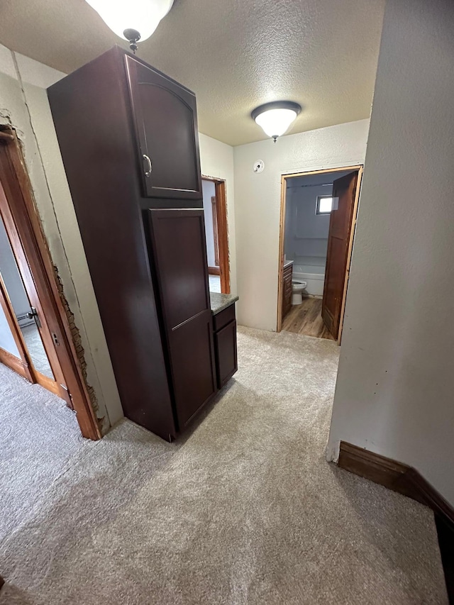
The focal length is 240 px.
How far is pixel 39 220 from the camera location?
1.31m

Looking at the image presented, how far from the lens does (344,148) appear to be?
2.34 meters

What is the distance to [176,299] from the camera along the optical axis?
146cm

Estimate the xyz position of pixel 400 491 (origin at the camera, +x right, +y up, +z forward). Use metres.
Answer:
(0.99, -1.08, 1.36)

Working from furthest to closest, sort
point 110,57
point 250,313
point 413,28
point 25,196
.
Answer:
1. point 250,313
2. point 25,196
3. point 110,57
4. point 413,28

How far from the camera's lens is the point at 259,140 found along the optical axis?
2660 millimetres

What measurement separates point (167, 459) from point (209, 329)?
3.04ft

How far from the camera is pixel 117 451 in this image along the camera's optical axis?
168 cm

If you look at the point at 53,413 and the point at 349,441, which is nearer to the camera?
the point at 349,441

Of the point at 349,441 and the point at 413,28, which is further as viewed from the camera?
the point at 349,441

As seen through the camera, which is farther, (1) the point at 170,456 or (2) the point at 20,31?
(1) the point at 170,456

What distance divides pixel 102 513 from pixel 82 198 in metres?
1.76

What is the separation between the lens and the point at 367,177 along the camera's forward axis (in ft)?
3.41

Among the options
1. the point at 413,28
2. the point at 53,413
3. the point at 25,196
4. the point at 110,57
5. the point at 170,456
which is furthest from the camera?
the point at 53,413

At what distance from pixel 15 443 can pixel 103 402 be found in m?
0.71

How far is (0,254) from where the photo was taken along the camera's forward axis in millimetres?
2525

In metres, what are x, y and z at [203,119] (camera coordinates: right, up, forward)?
(-0.20, 1.57, 2.05)

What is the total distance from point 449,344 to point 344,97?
181 cm

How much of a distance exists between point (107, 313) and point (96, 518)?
115 cm

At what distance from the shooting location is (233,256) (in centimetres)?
324

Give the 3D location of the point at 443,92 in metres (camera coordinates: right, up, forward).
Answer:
(0.77, 0.75, 0.86)

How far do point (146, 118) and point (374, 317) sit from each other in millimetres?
1469

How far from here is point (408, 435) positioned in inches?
50.1
